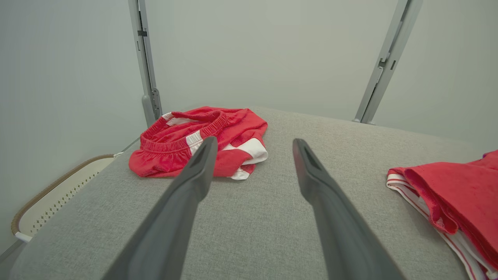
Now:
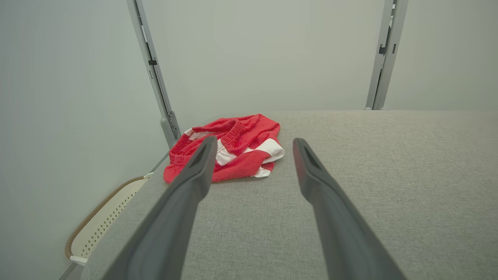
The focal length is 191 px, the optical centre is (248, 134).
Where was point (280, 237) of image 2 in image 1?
[248, 252]
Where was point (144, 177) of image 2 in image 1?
[113, 156]
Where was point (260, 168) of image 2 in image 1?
[239, 170]
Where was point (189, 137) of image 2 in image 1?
[167, 121]
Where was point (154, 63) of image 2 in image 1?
[144, 34]
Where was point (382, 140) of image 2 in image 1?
[369, 157]
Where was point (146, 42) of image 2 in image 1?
[139, 11]
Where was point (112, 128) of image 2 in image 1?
[85, 97]
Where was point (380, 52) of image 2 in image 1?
[379, 65]
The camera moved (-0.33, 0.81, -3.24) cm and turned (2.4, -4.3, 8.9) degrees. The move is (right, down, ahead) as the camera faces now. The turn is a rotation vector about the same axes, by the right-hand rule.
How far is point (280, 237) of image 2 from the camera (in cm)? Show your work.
Same point in image 1: (248, 252)
Lens distortion: small
Corrected for the turn = (248, 252) rotated by (-2.4, 4.3, -8.9) degrees = (282, 262)
Parallax in y = 262 - 237 = 25 px
Pixels from centre = 262 - 134 = 128 px
Depth = (focal length * move down - pixels from centre * move ahead) / parallax = (191 * 0.81 - 128 * (-3.24)) / 25 = (154.71 - (-414.72)) / 25 = 569.43 / 25 = 22.8 cm
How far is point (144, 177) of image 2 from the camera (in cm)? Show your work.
Same point in image 1: (113, 156)
Lens distortion: small
Corrected for the turn = (113, 156) rotated by (-2.4, 4.3, -8.9) degrees = (138, 182)
Parallax in x = 138 - 144 = -6 px, too small to triangulate
Depth by eye ≈ 67.8 cm
